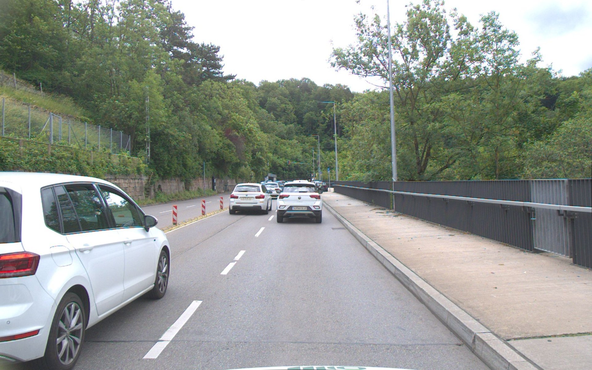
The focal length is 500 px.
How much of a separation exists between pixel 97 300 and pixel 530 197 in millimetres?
7974

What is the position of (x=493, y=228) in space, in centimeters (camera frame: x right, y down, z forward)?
(438, 101, 1129)

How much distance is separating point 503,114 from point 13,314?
24777mm

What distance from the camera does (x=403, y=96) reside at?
2935 cm

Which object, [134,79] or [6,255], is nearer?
[6,255]

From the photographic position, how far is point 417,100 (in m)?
27.3

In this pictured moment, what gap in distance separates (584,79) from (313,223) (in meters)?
13.7

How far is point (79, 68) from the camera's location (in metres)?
42.9

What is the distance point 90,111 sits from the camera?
41288 mm

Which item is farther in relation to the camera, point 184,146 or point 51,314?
point 184,146

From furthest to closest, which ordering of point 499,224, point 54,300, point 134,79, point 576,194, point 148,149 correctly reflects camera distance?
point 134,79, point 148,149, point 499,224, point 576,194, point 54,300

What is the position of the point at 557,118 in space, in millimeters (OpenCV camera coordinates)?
(10991, -2593, 21324)

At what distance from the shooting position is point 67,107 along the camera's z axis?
126ft

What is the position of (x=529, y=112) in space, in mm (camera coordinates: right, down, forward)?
(10152, -2942, 22144)

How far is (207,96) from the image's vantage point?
57958 millimetres

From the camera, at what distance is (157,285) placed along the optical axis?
6.30 metres

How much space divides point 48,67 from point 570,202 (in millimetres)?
46195

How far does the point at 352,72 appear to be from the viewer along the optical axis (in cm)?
2657

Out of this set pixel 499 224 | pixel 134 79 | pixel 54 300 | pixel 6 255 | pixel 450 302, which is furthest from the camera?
pixel 134 79

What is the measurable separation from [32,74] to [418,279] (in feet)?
137

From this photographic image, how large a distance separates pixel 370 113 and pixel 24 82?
27.7m

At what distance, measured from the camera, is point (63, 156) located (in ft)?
80.0

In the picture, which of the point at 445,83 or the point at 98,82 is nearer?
the point at 445,83
